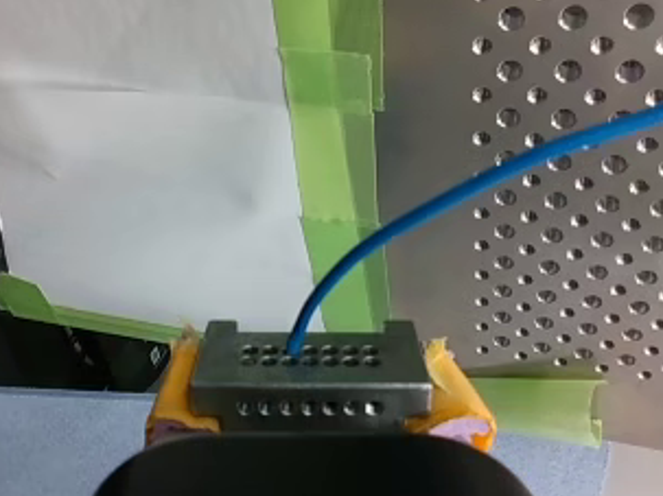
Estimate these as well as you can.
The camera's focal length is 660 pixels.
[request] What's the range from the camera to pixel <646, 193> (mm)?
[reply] 271 mm
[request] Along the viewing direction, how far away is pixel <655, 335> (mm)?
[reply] 325 mm
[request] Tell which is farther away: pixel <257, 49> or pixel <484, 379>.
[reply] pixel <484, 379>
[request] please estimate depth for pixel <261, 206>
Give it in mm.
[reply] 347 mm
